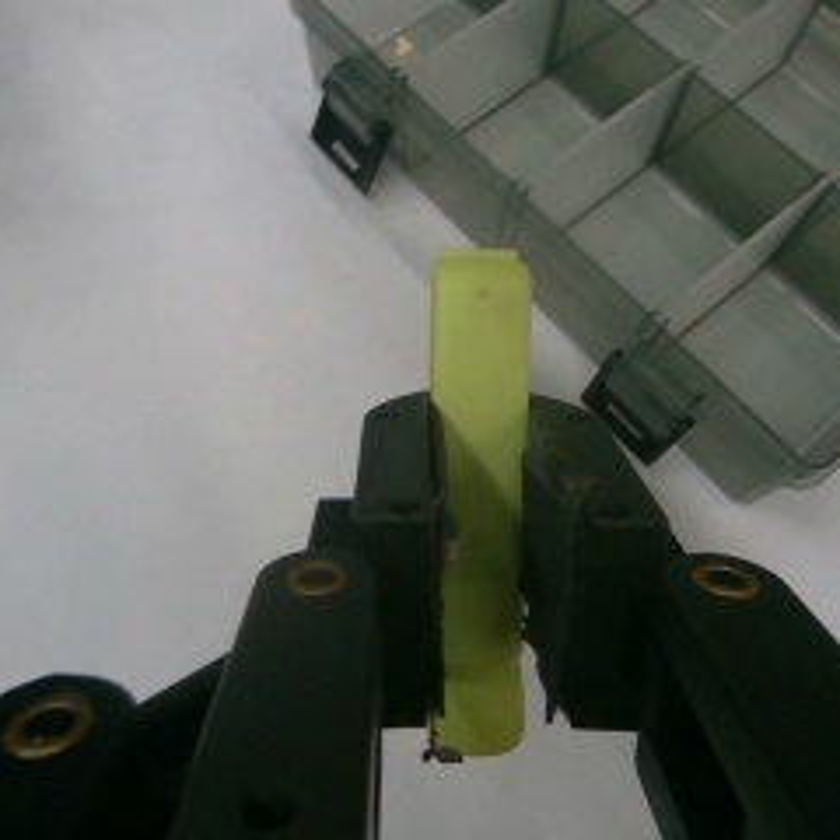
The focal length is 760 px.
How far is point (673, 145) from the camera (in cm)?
22.4
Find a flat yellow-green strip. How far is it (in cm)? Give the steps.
Location: (477, 435)
Opposite edges: (481, 250), (481, 754)
Apparent size = 754 - 250 = 504 px
Real size ~ 6.3 cm
Depth = focal length * real size / apparent size = 760 * 6.3 / 504 = 9.5 cm
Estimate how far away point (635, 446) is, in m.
0.203
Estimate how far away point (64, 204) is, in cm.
24.2
